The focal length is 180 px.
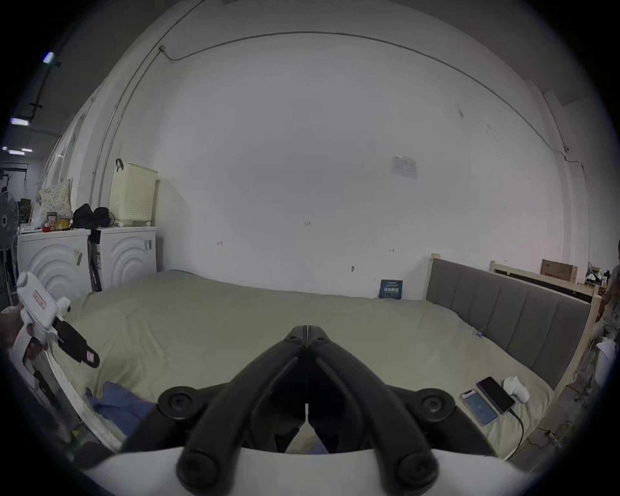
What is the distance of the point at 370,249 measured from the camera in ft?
3.997

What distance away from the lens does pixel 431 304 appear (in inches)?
39.99

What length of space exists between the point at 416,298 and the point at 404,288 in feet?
0.459

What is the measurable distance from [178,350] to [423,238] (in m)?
1.523

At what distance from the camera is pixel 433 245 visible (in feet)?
3.909

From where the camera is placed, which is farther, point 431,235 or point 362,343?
point 431,235

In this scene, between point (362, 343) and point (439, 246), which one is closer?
point (362, 343)

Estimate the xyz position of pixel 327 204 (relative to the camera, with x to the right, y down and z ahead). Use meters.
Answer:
(0.118, -0.296, 1.211)

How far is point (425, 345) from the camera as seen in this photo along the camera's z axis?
0.567m

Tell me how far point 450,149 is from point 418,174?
0.487 meters

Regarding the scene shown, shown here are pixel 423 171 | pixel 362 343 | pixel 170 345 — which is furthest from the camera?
pixel 423 171

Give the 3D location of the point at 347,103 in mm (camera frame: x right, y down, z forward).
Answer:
(296, -1145, 1137)

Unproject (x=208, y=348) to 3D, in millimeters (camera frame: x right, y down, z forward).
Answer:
(-328, 323, 478)

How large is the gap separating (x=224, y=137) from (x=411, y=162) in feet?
4.843

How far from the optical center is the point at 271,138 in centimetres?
119.0

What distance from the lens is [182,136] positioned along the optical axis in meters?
1.207

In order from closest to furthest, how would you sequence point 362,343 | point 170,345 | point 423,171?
point 170,345, point 362,343, point 423,171

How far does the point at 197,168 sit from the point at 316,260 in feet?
3.987

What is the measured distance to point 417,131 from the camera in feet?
3.684

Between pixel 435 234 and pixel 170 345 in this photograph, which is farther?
pixel 435 234

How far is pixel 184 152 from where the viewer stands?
1220mm

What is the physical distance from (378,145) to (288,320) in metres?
1.294

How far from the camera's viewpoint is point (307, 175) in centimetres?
120.2
